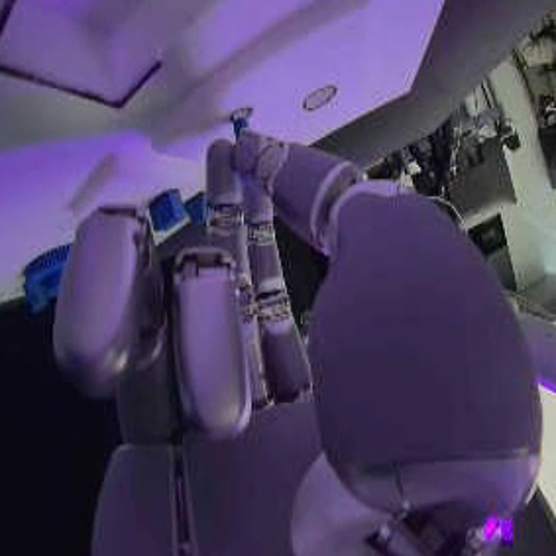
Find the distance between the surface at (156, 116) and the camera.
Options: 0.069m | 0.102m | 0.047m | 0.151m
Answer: 0.102m
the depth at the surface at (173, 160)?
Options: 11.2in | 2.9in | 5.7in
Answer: 5.7in
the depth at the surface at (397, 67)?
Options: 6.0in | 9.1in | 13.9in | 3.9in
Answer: 6.0in
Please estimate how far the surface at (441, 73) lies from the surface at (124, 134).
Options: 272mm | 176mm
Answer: 272mm
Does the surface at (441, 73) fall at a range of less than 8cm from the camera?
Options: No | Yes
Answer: No
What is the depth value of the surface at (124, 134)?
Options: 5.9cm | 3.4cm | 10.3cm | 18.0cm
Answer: 10.3cm
